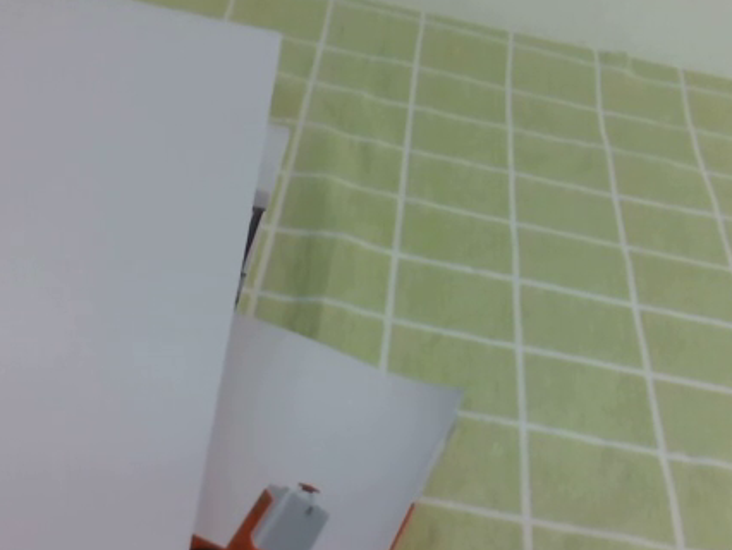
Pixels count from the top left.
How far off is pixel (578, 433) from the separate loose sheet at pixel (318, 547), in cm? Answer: Roughly 10.2 cm in a straight line.
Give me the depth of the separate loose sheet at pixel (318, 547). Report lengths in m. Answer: I'd say 0.283 m.
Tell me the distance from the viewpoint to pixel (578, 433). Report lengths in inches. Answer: The depth is 13.3 in.
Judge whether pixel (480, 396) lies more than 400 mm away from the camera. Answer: no
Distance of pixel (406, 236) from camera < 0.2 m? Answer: no
